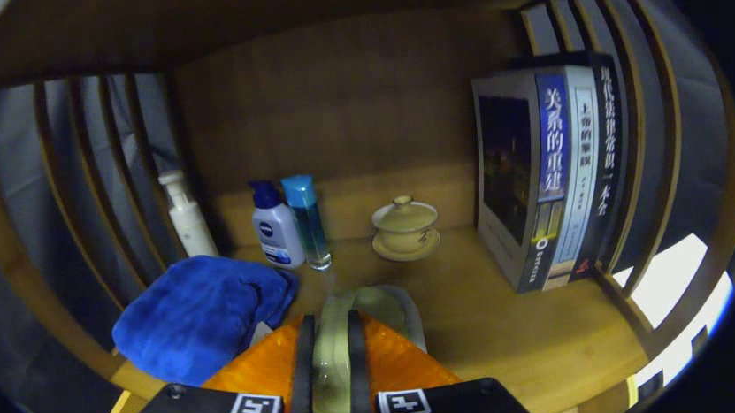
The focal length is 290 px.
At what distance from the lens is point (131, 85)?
0.26m

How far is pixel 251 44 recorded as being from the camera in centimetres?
33.3

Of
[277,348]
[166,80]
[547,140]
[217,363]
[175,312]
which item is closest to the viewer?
[277,348]

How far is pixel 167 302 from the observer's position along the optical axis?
23.8 centimetres

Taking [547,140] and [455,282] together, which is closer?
[547,140]

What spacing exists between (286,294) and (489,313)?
0.22 m

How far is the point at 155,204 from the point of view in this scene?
12.55 inches

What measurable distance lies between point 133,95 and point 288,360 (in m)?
0.41

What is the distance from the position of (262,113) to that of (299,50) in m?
0.12

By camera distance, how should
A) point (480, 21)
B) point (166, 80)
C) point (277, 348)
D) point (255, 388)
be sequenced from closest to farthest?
point (255, 388), point (277, 348), point (480, 21), point (166, 80)

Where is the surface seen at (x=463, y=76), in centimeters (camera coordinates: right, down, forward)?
(13.8, -20.3, 34.8)

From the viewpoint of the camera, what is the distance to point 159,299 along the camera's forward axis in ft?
0.79

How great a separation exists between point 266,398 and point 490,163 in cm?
35.7

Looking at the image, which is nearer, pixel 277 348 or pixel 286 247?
pixel 277 348

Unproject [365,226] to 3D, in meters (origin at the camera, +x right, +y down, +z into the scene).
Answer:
(-0.002, 0.037, 0.456)

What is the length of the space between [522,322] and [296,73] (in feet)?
1.46

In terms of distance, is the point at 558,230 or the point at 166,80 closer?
the point at 558,230

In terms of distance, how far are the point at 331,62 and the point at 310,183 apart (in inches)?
7.74

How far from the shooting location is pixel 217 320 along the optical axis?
0.687ft

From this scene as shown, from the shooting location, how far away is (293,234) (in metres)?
0.37

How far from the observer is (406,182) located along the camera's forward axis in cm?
42.2

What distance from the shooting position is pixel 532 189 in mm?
239

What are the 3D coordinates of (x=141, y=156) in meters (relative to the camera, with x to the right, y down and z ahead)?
(-0.297, -0.078, 0.295)
